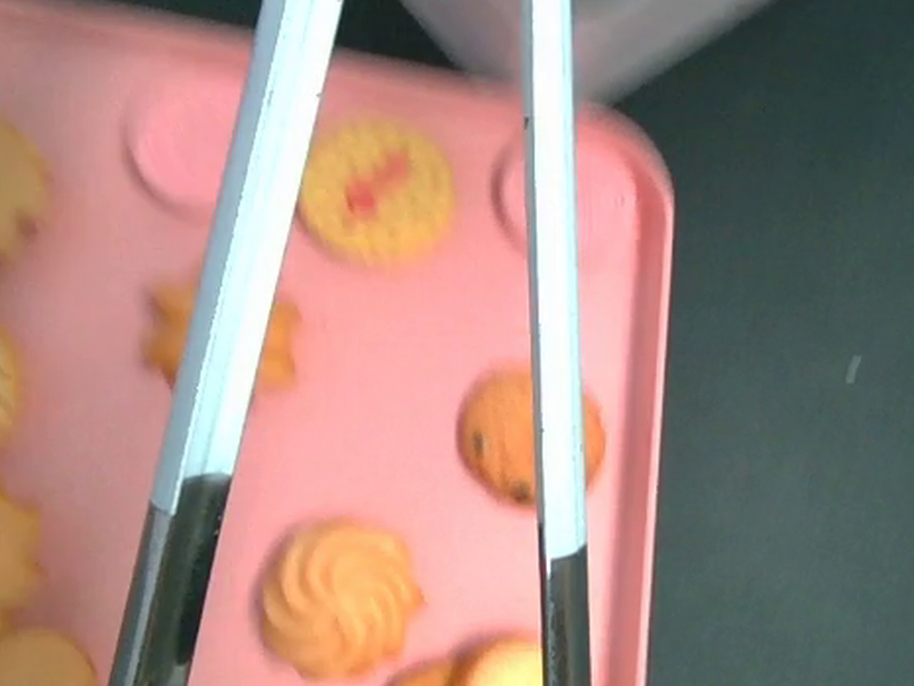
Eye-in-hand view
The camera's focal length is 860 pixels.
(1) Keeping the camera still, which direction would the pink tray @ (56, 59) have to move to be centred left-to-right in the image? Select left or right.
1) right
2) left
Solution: 1) right
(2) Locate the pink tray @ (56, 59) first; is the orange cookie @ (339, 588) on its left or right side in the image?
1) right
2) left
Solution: 1) right
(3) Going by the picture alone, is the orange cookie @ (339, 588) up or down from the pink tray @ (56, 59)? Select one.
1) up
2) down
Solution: 2) down
